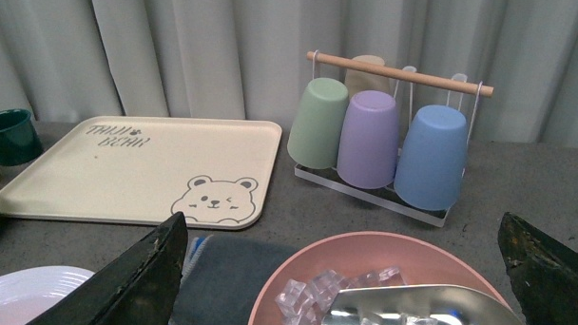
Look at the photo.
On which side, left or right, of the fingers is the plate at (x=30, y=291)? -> left
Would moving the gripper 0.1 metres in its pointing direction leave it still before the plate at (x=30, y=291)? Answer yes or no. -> yes
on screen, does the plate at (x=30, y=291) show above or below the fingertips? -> below
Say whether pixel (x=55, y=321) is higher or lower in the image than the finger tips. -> lower
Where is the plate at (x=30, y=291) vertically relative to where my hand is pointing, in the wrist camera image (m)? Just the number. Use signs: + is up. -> -0.260
